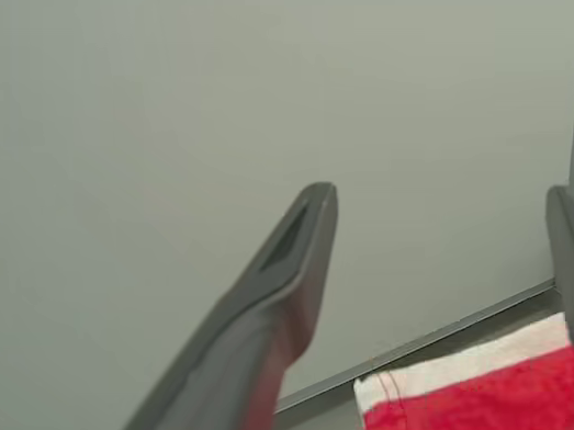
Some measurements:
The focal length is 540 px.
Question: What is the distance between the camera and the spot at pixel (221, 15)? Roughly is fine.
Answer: Around 20 inches

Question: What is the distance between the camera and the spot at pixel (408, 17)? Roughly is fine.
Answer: Around 22 inches

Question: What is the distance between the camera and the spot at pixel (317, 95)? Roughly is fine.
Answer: Around 23 inches

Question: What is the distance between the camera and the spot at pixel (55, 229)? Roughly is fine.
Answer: Around 22 inches

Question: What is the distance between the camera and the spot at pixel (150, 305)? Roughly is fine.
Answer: Around 24 inches

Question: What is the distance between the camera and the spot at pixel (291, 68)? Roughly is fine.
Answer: Around 22 inches

